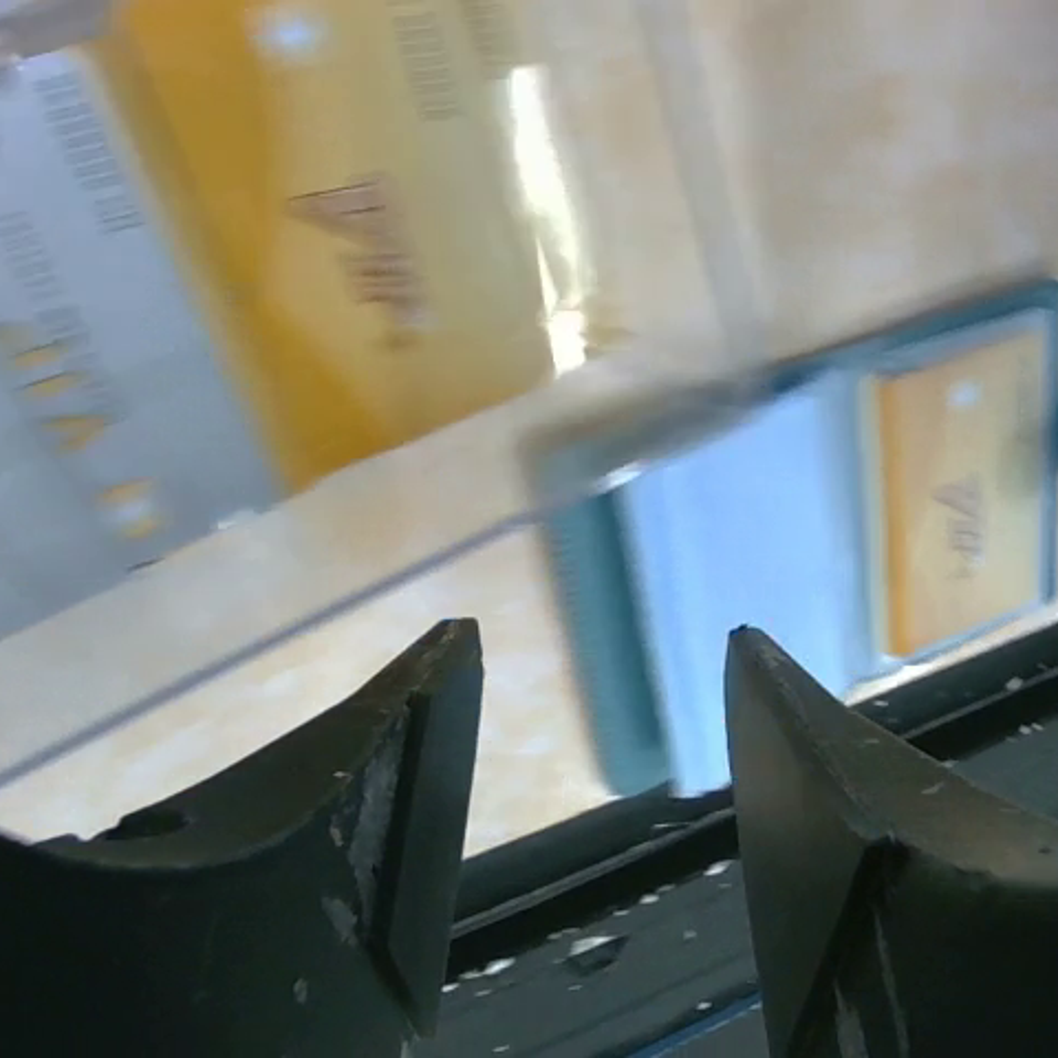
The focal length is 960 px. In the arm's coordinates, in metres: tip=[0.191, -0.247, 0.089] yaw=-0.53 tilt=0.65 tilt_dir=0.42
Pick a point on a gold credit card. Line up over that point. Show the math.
Gold credit card: pixel (959, 483)
Where the gripper would land: (453, 501)
Error right in the picture ≈ 0.143 m
Error up in the picture ≈ -0.011 m
Picture right, in the arm's axes = (cos(yaw), sin(yaw)) = (cos(-0.53), sin(-0.53)) = (0.863, -0.506)
Picture up, in the arm's axes = (-sin(yaw), cos(yaw)) = (0.506, 0.863)
Move = error right * picture right + error up * picture up = 0.143 * (0.863, -0.506) + (-0.011) * (0.506, 0.863) = (0.118, -0.082) m
New position = tip + move = (0.191, -0.247) + (0.118, -0.082) = (0.309, -0.329) m
Length of the move = sqrt(0.118^2 + (-0.082)^2) = 0.144 m
Lined up before moving (within 0.02 m)? 0.144 >= 0.02, so no
